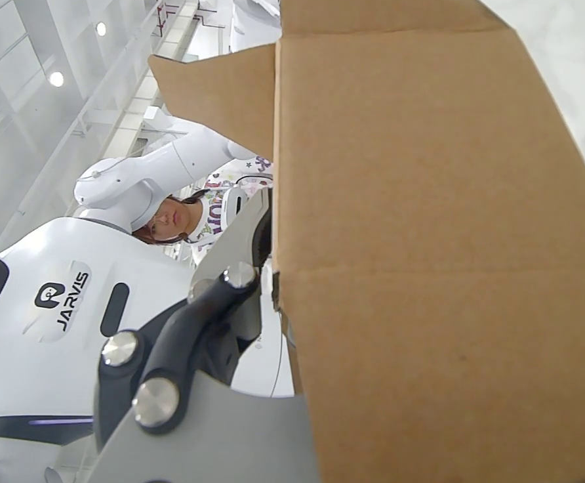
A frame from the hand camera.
(1) At what distance from the camera does the broad carton panel @ x=435, y=248 appear?
Solution: Around 2.8 in.
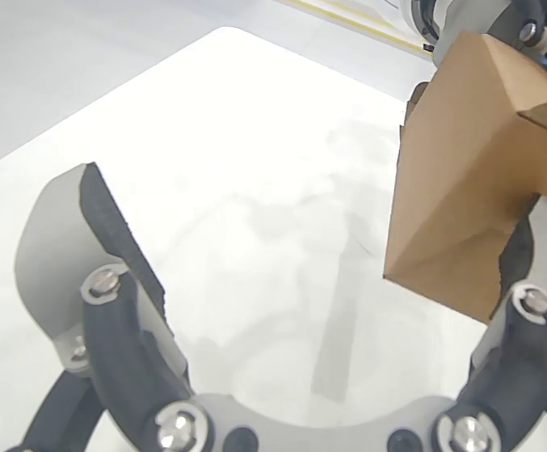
(2) At what distance from the camera does the carton @ x=472, y=178 appear?
Solution: Around 4.2 in.
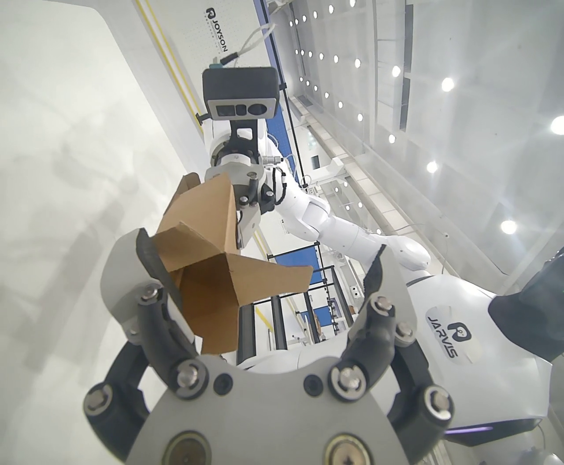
(3) At what distance from the camera does the surface at x=378, y=36 appear?
Solution: Around 159.3 in.
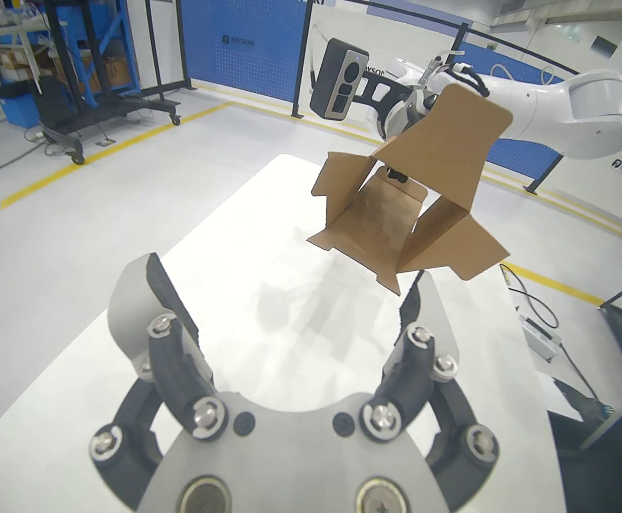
(4) At what distance from the camera does the surface at x=407, y=386 appear?
Solution: Around 2.6 in.
